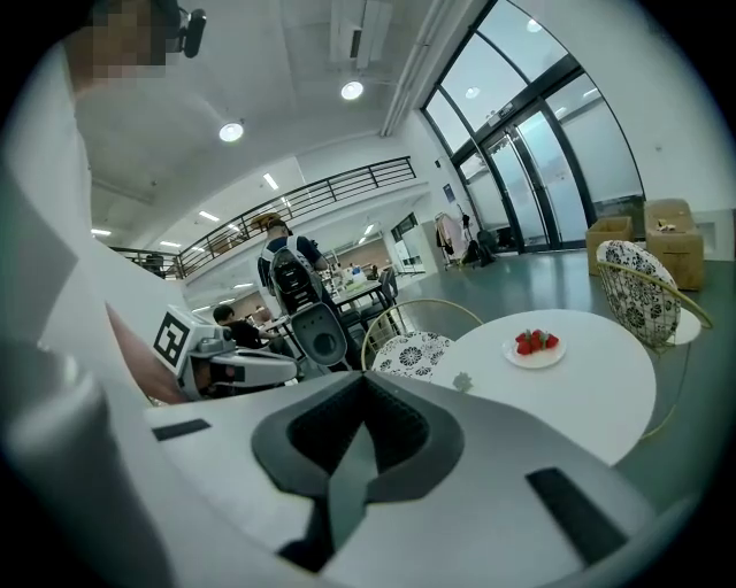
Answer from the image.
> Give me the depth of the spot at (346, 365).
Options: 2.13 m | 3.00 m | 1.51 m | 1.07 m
1.51 m
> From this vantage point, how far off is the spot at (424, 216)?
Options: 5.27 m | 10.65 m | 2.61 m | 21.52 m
5.27 m
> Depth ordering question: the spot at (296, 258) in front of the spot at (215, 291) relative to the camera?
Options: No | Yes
Yes
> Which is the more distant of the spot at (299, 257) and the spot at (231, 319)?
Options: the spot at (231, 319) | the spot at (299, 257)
the spot at (231, 319)
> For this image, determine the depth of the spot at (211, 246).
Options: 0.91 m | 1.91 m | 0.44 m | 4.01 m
4.01 m
